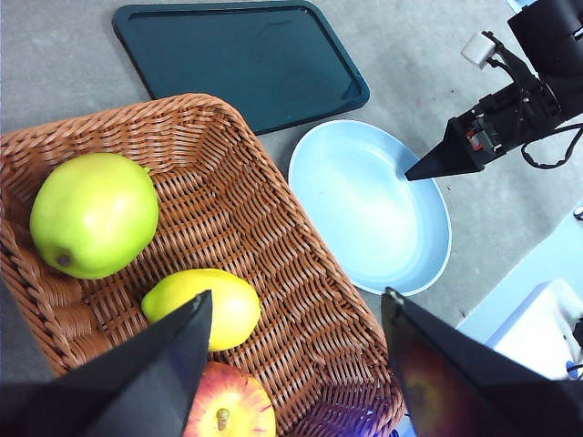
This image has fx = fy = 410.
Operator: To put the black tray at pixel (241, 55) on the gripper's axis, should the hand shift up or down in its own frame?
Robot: Up.
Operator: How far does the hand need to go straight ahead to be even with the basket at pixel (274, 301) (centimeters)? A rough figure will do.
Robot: 19 centimeters.
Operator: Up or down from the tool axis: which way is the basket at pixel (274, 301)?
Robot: Down.
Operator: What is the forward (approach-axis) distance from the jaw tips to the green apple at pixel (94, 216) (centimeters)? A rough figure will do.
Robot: 11 centimeters.
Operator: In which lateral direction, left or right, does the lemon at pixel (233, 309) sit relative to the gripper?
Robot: Left.
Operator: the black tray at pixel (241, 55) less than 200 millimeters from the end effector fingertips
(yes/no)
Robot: No.
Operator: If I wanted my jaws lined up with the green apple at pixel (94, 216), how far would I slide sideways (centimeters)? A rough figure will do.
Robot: 12 centimeters to the left.
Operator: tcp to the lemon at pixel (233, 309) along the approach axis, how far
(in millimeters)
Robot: 122 millimeters.
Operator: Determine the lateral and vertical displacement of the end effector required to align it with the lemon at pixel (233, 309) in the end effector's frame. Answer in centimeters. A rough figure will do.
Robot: 4 centimeters to the left; 8 centimeters down.
